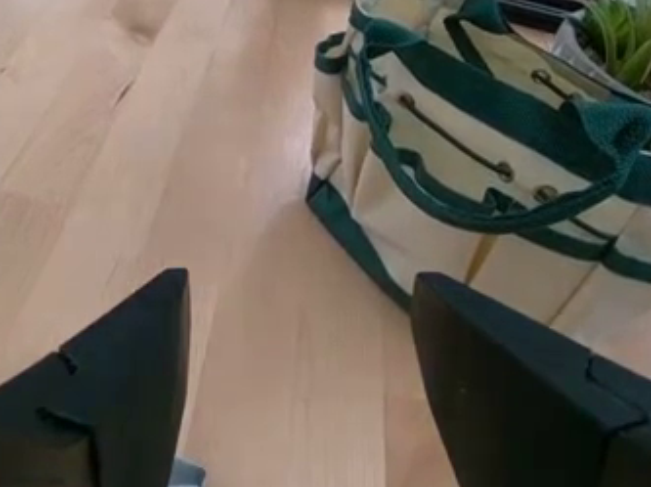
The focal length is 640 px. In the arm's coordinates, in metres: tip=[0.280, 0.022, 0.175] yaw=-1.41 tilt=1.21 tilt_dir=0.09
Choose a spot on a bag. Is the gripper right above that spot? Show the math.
Bag: at (507, 178)
Going straight down, the gripper lands: below the picture
Error right in the picture ~ 0.115 m
Error up in the picture ~ 0.139 m
Picture right, in the arm's axes = (cos(yaw), sin(yaw)) = (cos(-1.41), sin(-1.41)) = (0.160, -0.987)
Picture up, in the arm's axes = (-sin(yaw), cos(yaw)) = (0.987, 0.160)
Move = error right * picture right + error up * picture up = 0.115 * (0.160, -0.987) + 0.139 * (0.987, 0.160) = (0.156, -0.091) m
New position = tip + move = (0.280, 0.022) + (0.156, -0.091) = (0.436, -0.069) m
Distance to move = sqrt(0.156**2 + (-0.091)**2) = 0.181 m
Lined up (within 0.02 m)? 0.181 >= 0.02, so no
